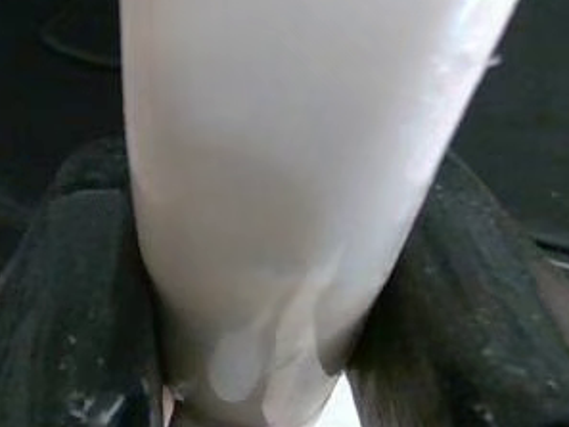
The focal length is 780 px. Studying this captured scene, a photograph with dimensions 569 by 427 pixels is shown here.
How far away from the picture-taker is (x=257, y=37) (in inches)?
2.84

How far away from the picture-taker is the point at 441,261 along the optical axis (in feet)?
0.223

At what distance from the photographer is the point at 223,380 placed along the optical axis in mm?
74

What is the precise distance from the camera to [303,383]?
0.078 metres

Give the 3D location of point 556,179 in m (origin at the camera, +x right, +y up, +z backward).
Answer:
(0.177, 0.024, -0.551)

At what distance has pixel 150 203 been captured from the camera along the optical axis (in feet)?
0.200

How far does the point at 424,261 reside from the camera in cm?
6.9

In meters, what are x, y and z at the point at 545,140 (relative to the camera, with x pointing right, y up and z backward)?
(0.179, 0.052, -0.579)

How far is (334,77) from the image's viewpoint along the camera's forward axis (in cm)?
7.3

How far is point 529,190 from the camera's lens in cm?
54.1

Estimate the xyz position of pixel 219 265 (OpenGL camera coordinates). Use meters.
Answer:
(-0.005, -0.004, -0.061)

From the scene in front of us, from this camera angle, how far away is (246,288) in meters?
0.063
